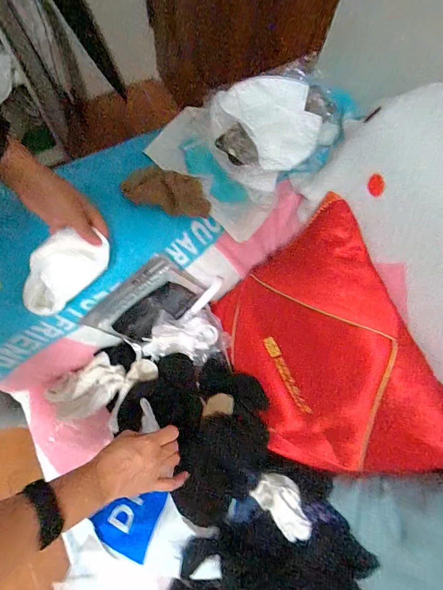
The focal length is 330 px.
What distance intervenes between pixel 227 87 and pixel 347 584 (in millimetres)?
737

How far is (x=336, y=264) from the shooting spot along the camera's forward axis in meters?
0.410

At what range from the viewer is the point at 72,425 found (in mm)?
573

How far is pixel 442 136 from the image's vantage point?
0.355 metres

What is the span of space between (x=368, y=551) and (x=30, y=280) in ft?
2.015

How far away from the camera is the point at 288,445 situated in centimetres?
53.3

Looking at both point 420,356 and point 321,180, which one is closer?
point 420,356

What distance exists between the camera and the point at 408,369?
1.265 ft

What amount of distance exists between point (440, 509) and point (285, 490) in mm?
200

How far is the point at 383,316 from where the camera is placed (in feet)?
1.308

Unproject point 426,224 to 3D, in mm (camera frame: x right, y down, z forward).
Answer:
(216, -75, 369)

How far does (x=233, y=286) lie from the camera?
606 mm

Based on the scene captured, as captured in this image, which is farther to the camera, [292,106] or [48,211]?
[292,106]

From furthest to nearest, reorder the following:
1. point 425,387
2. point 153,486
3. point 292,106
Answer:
point 292,106
point 153,486
point 425,387

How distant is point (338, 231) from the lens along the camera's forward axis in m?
0.423

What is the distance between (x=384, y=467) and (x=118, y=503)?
15.45 inches

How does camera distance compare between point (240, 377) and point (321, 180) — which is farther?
point (240, 377)

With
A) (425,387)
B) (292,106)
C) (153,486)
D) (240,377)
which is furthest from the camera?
(240,377)

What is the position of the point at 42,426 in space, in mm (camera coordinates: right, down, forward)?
(-330, 240, 567)

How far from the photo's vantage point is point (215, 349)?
58.0 cm

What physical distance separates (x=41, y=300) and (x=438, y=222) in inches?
19.17

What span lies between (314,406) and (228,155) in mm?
368

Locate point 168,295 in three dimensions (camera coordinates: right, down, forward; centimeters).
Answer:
(-9.6, 0.1, 56.8)
